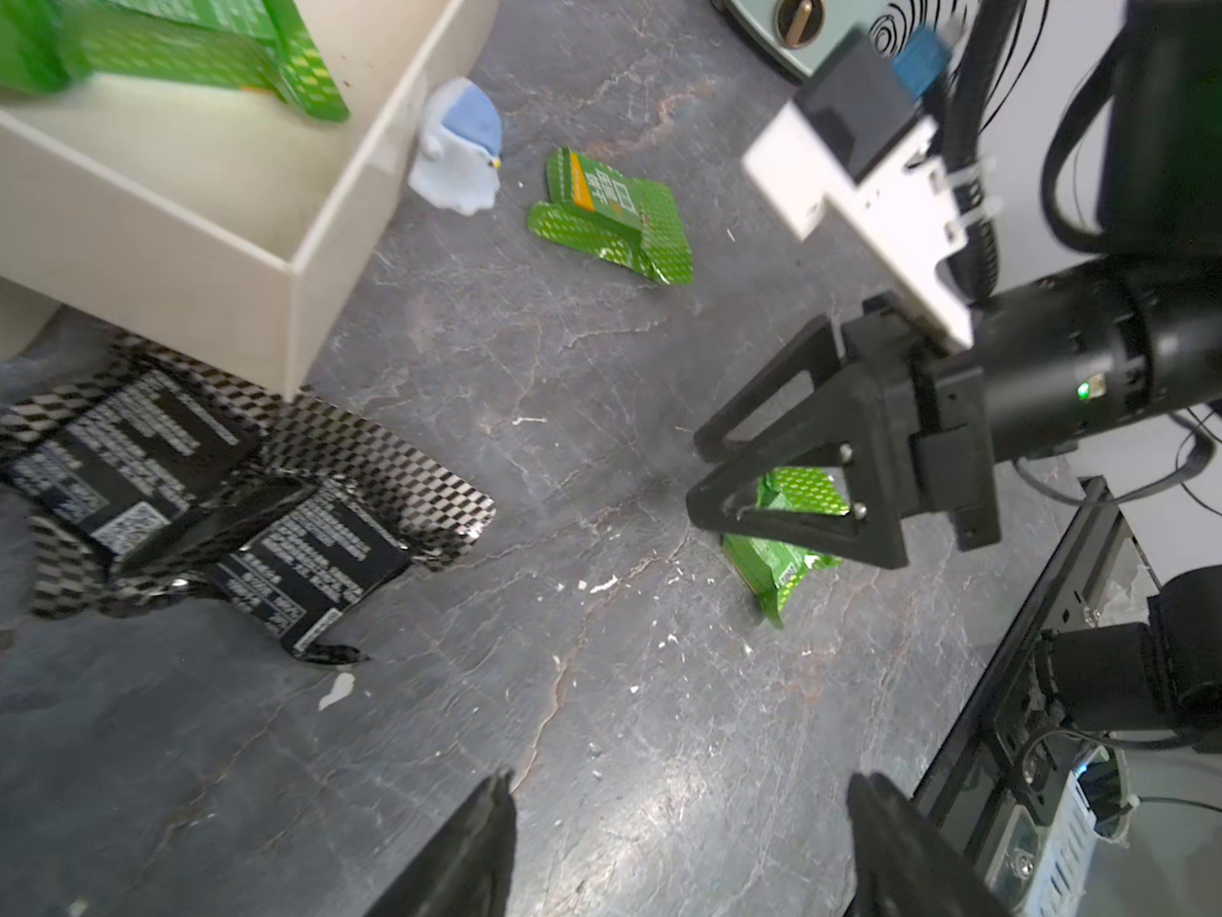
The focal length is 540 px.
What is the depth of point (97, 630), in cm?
14.5
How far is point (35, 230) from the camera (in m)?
0.099
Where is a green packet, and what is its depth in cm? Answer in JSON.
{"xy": [608, 213], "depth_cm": 27.6}
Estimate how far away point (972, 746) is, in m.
0.331
